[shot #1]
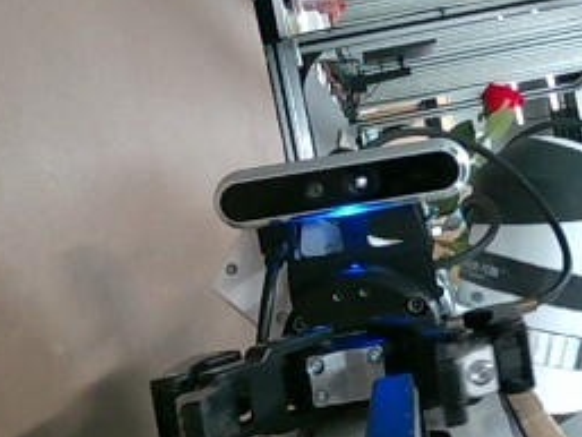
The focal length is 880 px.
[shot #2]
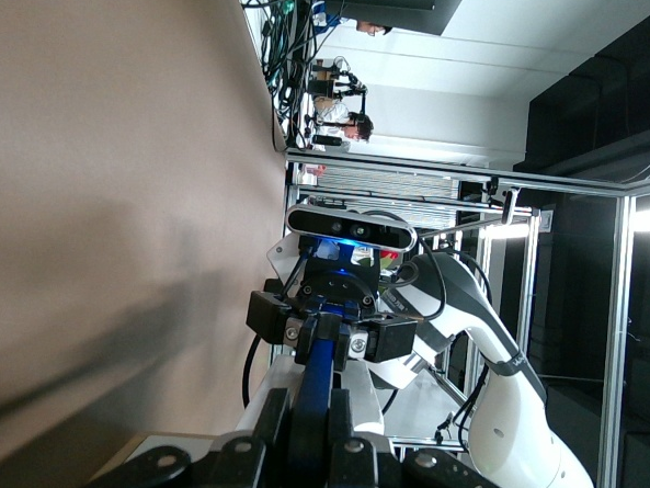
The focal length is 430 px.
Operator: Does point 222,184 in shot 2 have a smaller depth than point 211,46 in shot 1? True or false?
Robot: true
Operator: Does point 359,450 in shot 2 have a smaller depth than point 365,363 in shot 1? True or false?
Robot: true
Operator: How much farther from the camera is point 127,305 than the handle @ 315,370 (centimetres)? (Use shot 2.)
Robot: approx. 16.6 centimetres
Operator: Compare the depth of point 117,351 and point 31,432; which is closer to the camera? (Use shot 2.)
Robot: point 31,432
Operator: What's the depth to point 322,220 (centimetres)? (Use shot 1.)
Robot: approx. 36.5 centimetres
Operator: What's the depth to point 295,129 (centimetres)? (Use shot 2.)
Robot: approx. 144.1 centimetres
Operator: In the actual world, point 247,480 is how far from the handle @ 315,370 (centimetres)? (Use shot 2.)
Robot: approx. 8.3 centimetres
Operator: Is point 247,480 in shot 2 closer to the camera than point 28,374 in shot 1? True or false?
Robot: true
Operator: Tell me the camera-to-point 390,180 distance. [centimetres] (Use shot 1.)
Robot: approx. 36.4 centimetres
